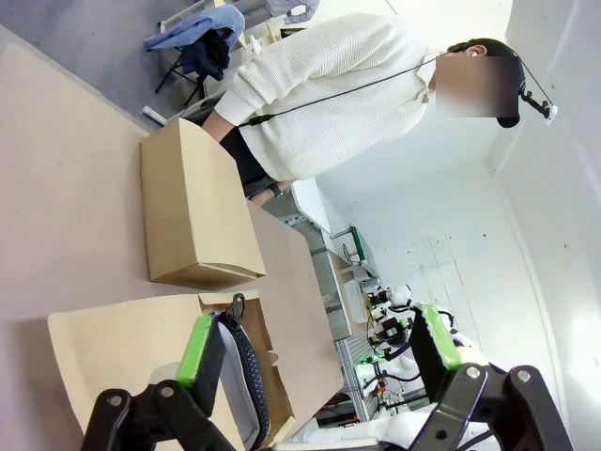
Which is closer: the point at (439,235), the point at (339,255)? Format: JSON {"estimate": "point at (339,255)"}
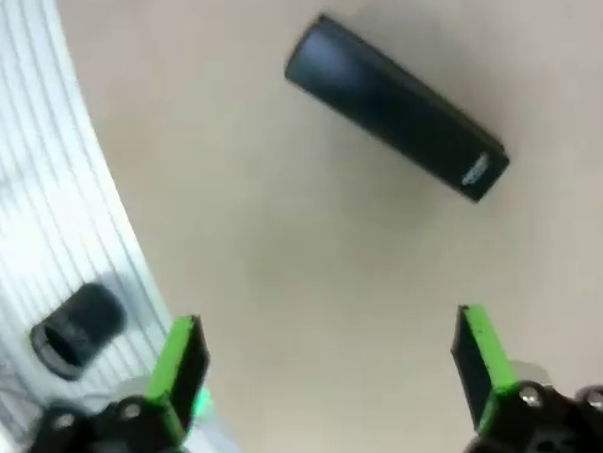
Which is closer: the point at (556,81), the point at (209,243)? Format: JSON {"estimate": "point at (556,81)"}
